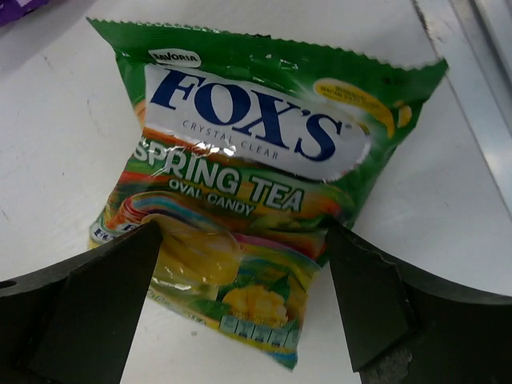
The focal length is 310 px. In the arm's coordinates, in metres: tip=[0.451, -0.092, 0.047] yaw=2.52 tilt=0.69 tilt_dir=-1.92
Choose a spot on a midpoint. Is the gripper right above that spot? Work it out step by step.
Midpoint: at (240, 280)
Going straight down, the gripper lands at: (242, 231)
Offset right in the picture ≈ 0.002 m
Offset up in the picture ≈ -0.018 m
Picture right, in the arm's axes = (cos(yaw), sin(yaw)) = (cos(2.52), sin(2.52)) = (-0.813, 0.582)
Picture up, in the arm's axes = (-sin(yaw), cos(yaw)) = (-0.582, -0.813)
Move = offset right × picture right + offset up × picture up = 0.002 × (-0.813, 0.582) + (-0.018) × (-0.582, -0.813) = (0.009, 0.016) m
Goal = tip + move = (0.451, -0.092) + (0.009, 0.016) = (0.460, -0.076) m
Length of the move = √(0.009² + 0.016²) = 0.018 m
Lined up (within 0.02 m)? 0.018 < 0.02, so yes
